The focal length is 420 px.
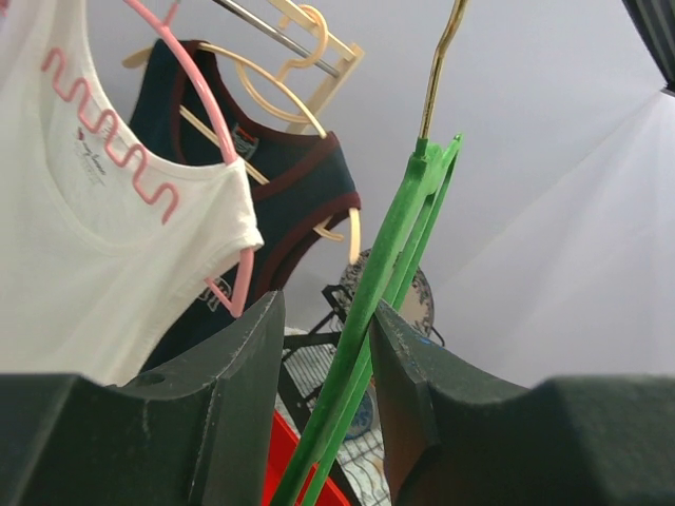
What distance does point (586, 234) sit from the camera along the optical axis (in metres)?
0.89

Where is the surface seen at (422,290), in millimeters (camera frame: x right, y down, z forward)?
(159, 57, 709)

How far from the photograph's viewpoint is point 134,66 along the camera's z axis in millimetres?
564

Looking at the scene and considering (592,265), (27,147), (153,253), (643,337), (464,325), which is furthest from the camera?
(464,325)

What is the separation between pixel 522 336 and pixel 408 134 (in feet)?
1.69

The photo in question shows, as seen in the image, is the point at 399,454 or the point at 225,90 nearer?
the point at 399,454

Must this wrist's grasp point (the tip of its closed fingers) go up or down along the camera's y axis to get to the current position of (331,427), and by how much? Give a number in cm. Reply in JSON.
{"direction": "down", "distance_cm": 3.6}

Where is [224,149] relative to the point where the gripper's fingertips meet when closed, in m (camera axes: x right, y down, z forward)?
(-0.078, -0.099, 0.161)

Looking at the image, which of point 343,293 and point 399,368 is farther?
point 343,293

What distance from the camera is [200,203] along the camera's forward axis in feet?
1.06

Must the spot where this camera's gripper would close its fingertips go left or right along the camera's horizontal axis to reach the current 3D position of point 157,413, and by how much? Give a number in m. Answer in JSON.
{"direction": "left", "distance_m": 0.018}

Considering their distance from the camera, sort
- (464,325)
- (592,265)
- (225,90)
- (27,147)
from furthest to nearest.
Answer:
1. (464,325)
2. (592,265)
3. (225,90)
4. (27,147)

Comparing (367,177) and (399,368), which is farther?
(367,177)

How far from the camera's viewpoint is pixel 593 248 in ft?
2.85

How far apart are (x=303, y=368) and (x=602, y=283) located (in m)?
0.67

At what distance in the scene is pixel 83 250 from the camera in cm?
39.9

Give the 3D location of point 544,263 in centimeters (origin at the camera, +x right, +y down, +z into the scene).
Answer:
(49.4, 1.4, 94.2)

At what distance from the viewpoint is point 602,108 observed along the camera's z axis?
0.89 meters

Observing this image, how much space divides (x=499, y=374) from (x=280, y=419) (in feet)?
1.71

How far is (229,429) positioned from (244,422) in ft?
0.04

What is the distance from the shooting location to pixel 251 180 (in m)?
0.52

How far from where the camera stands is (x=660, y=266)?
76.6 centimetres

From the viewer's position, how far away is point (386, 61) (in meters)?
0.72

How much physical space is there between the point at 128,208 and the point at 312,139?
0.22m

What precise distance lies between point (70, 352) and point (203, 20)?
50.1cm

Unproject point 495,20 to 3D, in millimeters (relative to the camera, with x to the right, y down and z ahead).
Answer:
(294, -418, 724)

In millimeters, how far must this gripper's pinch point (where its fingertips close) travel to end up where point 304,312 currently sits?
963
